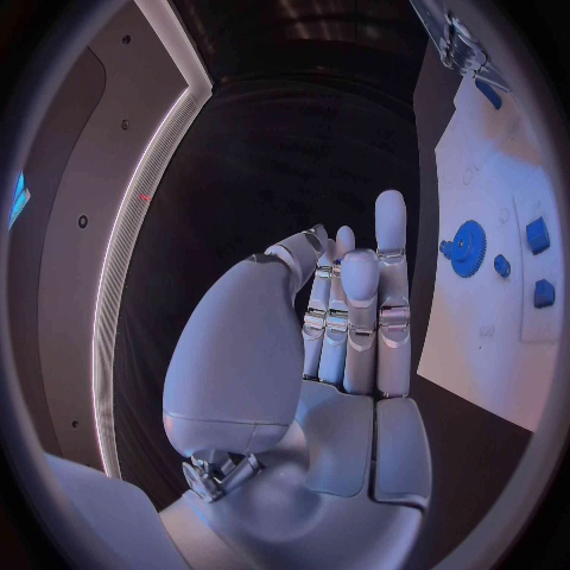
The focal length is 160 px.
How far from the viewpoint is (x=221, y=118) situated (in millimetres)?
875

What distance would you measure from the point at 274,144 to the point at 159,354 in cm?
113.9

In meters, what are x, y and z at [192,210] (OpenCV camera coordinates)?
(-0.536, -0.336, 0.787)

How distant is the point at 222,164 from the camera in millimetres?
782

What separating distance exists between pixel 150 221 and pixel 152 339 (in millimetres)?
688

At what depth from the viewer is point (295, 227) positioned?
24.66 inches

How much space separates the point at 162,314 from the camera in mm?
756

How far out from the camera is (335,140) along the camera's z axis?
637 millimetres

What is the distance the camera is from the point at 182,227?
792 millimetres

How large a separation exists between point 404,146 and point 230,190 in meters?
0.895

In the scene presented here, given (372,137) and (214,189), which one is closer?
(372,137)

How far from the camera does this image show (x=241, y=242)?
679mm

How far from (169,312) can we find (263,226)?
0.645m

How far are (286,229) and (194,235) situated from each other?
51.1 cm

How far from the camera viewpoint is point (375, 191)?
22.06 inches

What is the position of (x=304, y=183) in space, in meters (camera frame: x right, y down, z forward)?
(0.077, -0.351, 0.644)

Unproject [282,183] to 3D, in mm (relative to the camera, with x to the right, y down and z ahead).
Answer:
(-22, -364, 670)

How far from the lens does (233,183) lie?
739 mm

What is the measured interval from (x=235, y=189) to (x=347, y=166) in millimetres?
538

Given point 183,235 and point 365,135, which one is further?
point 183,235
